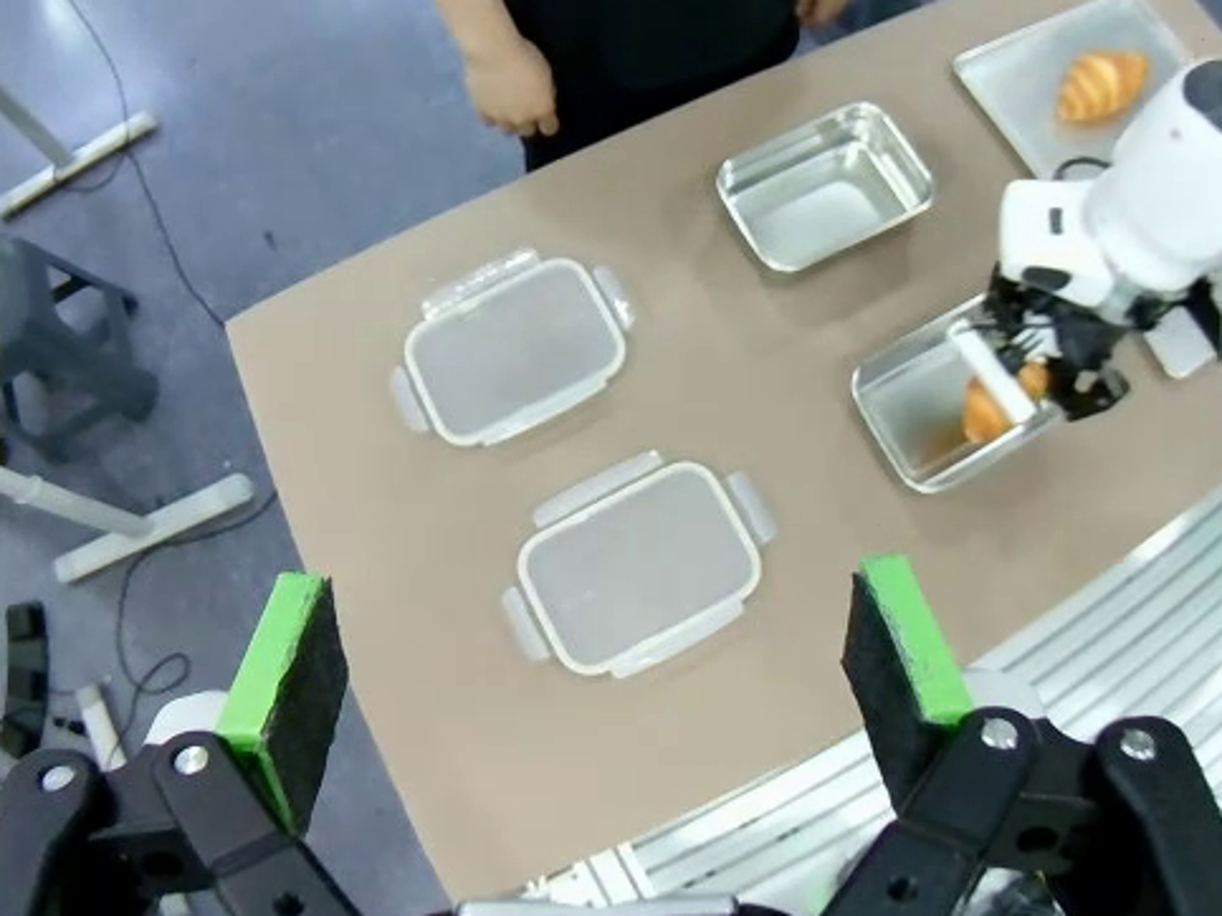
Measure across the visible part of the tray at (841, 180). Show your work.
Physical span ≈ 12.1 cm
Opposite edges: (799, 130), (853, 244)
Span in pixels = √((853 − 799)² + (244 − 130)²) = 126 px
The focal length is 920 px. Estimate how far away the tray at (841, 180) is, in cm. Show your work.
Depth = focal length × physical span ÷ span in pixels = 920 × 12.1 ÷ 126 = 88.3 cm
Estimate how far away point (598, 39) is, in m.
0.89
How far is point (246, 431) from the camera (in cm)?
178.9
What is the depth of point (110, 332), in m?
1.85
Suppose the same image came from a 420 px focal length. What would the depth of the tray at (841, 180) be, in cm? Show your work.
Depth = focal length × physical span ÷ span in pixels = 420 × 12.1 ÷ 126 = 40.3 cm
